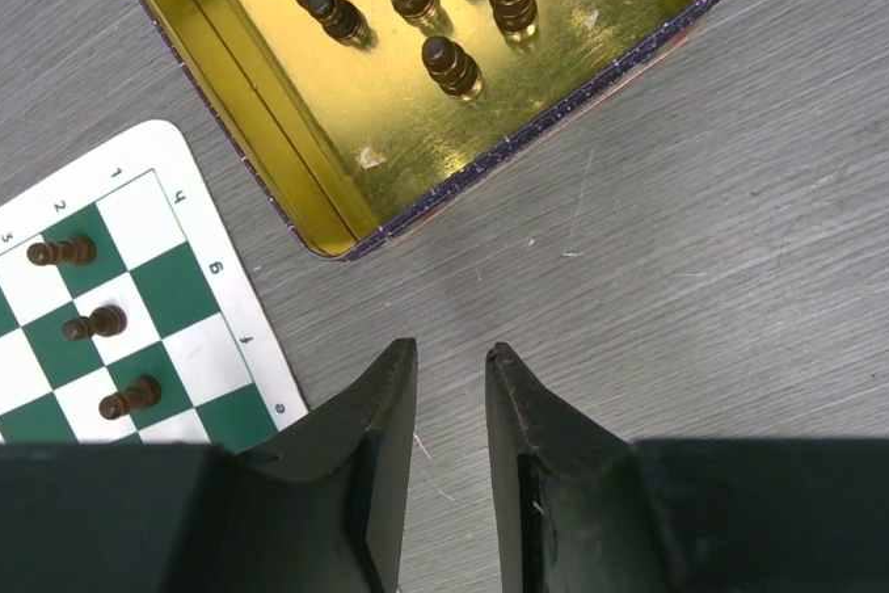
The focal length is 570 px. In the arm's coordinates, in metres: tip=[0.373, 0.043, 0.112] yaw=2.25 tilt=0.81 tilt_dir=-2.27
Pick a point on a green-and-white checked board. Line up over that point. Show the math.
Green-and-white checked board: pixel (12, 383)
Spot straight below the gripper: (496, 307)
Error right in the image ≈ -0.258 m
Error up in the image ≈ -0.045 m
Image right, in the arm's axes = (cos(yaw), sin(yaw)) = (cos(2.25), sin(2.25)) = (-0.628, 0.778)
Image up, in the arm's axes = (-sin(yaw), cos(yaw)) = (-0.778, -0.628)
Move = error right * image right + error up * image up = -0.258 * (-0.628, 0.778) + (-0.045) * (-0.778, -0.628) = (0.197, -0.172) m
New position = tip + move = (0.373, 0.043) + (0.197, -0.172) = (0.570, -0.129) m
Distance to move = sqrt(0.197^2 + (-0.172)^2) = 0.262 m
Already lined up (within 0.02 m)? 0.262 >= 0.02, so no
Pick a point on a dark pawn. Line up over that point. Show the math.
Dark pawn: pixel (139, 396)
Spot straight below the gripper: (496, 307)
Error right in the image ≈ -0.171 m
Error up in the image ≈ -0.045 m
Image right, in the arm's axes = (cos(yaw), sin(yaw)) = (cos(2.25), sin(2.25)) = (-0.628, 0.778)
Image up, in the arm's axes = (-sin(yaw), cos(yaw)) = (-0.778, -0.628)
Move = error right * image right + error up * image up = -0.171 * (-0.628, 0.778) + (-0.045) * (-0.778, -0.628) = (0.142, -0.105) m
New position = tip + move = (0.373, 0.043) + (0.142, -0.105) = (0.515, -0.062) m
Distance to move = sqrt(0.142^2 + (-0.105)^2) = 0.177 m
Already lined up (within 0.02 m)? 0.177 >= 0.02, so no
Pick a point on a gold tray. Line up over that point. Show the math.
Gold tray: pixel (362, 146)
Spot straight below the gripper: (496, 307)
Error right in the image ≈ -0.057 m
Error up in the image ≈ 0.069 m
Image right, in the arm's axes = (cos(yaw), sin(yaw)) = (cos(2.25), sin(2.25)) = (-0.628, 0.778)
Image up, in the arm's axes = (-sin(yaw), cos(yaw)) = (-0.778, -0.628)
Move = error right * image right + error up * image up = -0.057 * (-0.628, 0.778) + 0.069 * (-0.778, -0.628) = (-0.018, -0.088) m
New position = tip + move = (0.373, 0.043) + (-0.018, -0.088) = (0.355, -0.045) m
Distance to move = sqrt((-0.018)^2 + (-0.088)^2) = 0.090 m
Already lined up (within 0.02 m)? 0.090 >= 0.02, so no
